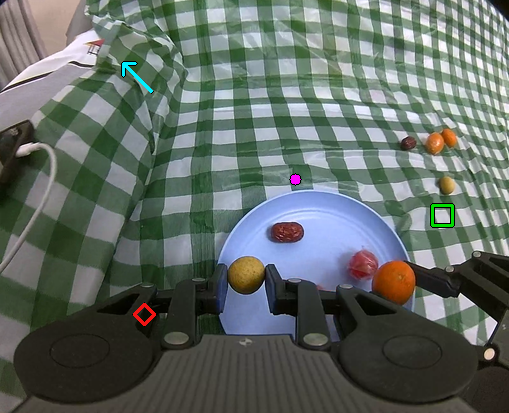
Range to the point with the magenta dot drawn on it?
28.2 cm
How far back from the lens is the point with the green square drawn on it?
24.9 cm
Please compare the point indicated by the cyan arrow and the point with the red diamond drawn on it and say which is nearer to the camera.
the point with the red diamond drawn on it
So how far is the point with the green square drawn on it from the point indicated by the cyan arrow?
47.0 cm
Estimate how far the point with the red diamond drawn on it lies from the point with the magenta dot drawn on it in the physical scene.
24.2 cm
